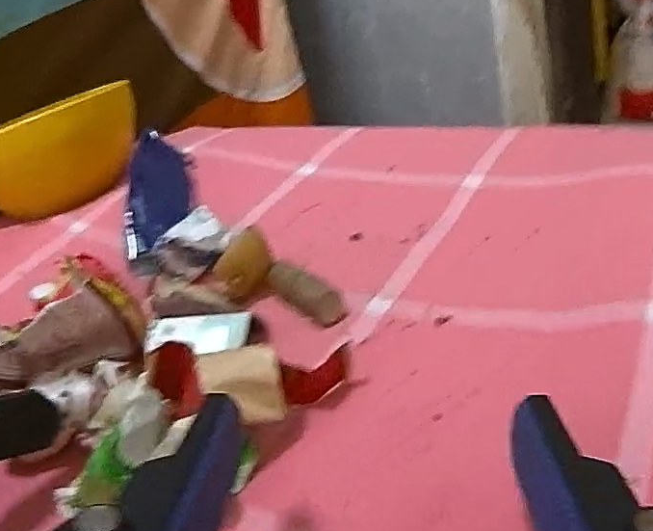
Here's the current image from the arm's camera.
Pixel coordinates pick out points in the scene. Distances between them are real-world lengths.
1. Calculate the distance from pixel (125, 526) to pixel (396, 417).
10.7 cm
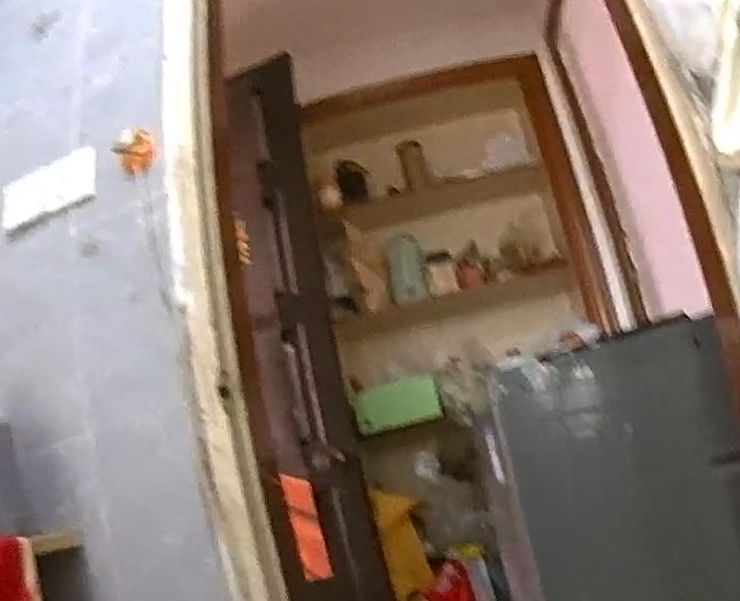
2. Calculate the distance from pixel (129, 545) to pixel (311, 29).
194.1 cm
